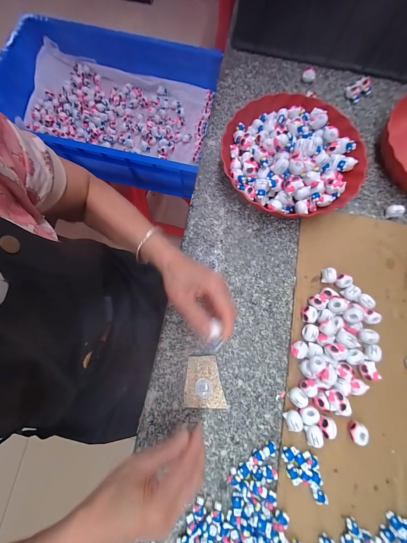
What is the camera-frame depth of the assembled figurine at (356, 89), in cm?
43.9
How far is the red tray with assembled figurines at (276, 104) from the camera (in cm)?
37.8
